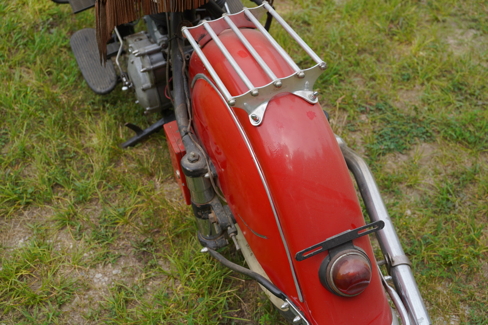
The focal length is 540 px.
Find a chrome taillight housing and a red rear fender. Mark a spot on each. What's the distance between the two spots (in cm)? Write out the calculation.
Chrome taillight housing: at (346, 272), depth: about 104.0 cm
Red rear fender: at (287, 183), depth: about 107.1 cm
Offset across the image: about 20.1 cm
Depth offset = 107.1 - 104.0 = 3.1 cm
Straight-line distance = sqrt(offset across the image^2 + depth offset^2) = sqrt(20.1^2 + 3.1^2) = 20.3 cm
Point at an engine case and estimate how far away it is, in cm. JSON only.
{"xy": [147, 72], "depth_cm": 155.7}
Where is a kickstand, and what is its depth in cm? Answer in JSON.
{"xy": [146, 131], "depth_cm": 175.5}
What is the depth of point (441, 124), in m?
1.834
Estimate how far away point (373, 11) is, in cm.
218.7
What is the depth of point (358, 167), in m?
1.275
